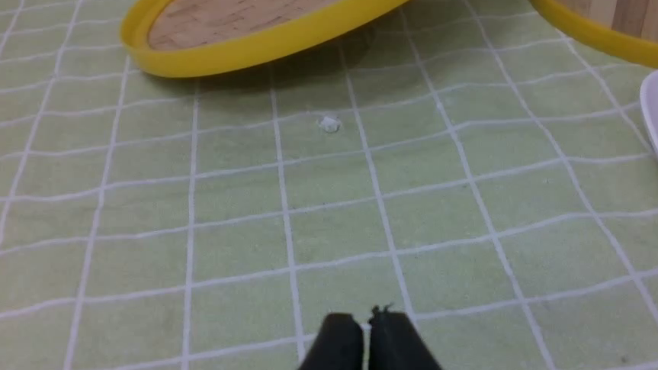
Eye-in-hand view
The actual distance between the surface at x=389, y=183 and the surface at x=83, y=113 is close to twenty centimetres.
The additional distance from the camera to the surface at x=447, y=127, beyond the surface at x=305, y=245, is five centimetres.
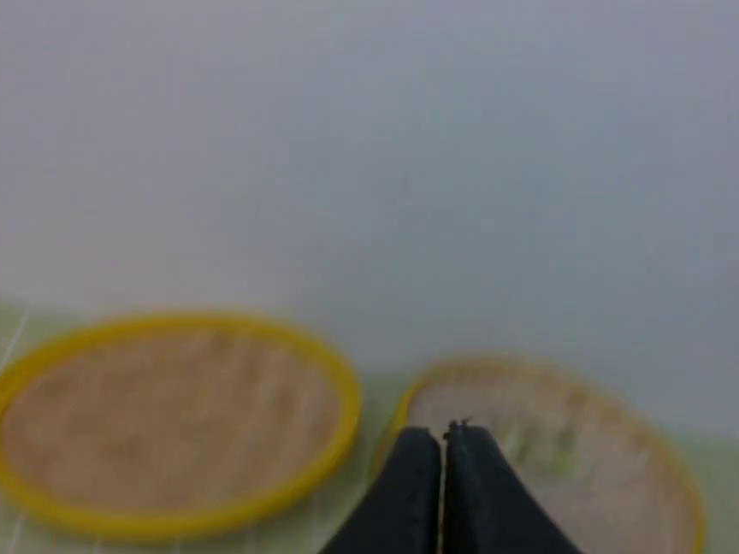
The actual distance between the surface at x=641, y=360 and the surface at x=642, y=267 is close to twelve centimetres.
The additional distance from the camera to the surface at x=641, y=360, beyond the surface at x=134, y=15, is twenty-two centimetres.
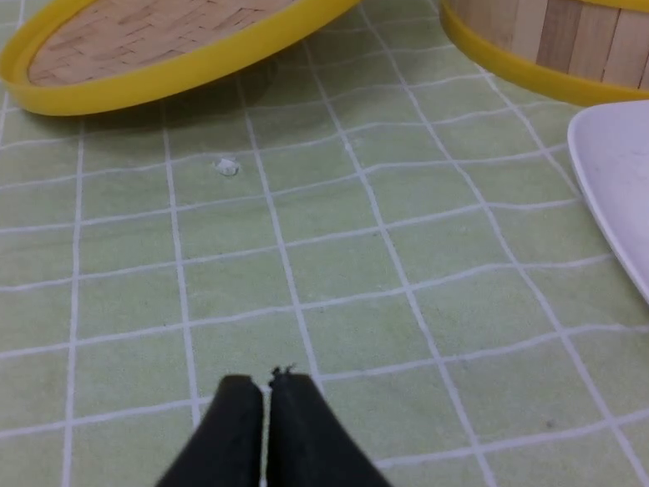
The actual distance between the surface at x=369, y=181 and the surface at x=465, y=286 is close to eight centimetres.
